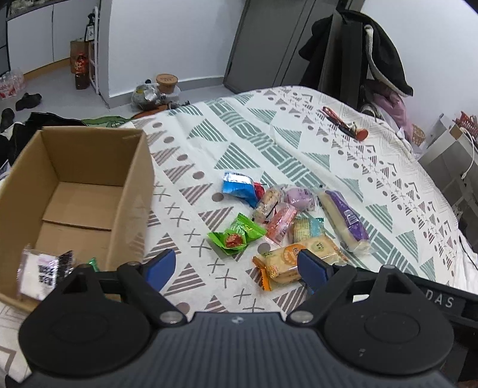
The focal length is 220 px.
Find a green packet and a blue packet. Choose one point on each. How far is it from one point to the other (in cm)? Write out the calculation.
Green packet: pixel (236, 236), depth: about 24.1 cm
Blue packet: pixel (239, 186), depth: about 28.7 cm
Difference across the image: about 5.6 cm
Depth difference = 28.7 - 24.1 = 4.6 cm
Total distance = sqrt(difference across the image^2 + depth difference^2) = sqrt(5.6^2 + 4.6^2) = 7.2 cm
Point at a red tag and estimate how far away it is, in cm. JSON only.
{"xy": [362, 135], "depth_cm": 52.5}
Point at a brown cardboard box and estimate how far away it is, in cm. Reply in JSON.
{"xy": [75, 191], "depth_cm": 24.3}
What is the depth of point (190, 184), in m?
0.300
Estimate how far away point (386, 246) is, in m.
0.302
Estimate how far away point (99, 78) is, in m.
1.045
